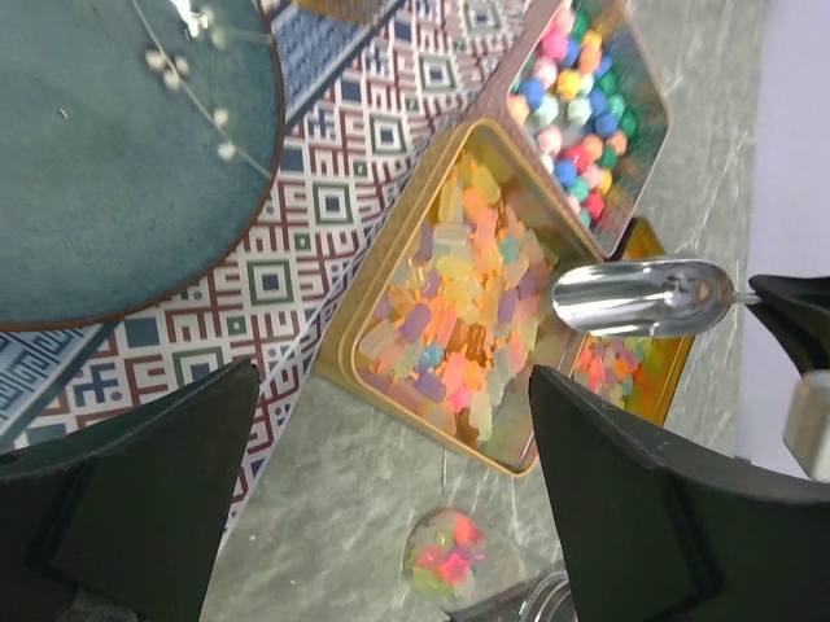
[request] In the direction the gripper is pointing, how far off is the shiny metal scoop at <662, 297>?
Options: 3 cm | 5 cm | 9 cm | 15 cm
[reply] 15 cm
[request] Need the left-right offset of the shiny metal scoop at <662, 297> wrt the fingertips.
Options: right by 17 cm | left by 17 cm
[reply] right by 17 cm
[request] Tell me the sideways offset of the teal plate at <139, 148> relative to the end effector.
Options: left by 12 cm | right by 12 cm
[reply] left by 12 cm
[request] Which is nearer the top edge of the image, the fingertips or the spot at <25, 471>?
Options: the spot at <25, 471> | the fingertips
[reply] the fingertips
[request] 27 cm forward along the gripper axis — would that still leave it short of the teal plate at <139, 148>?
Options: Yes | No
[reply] No
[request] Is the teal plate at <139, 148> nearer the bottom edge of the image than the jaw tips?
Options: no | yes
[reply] no
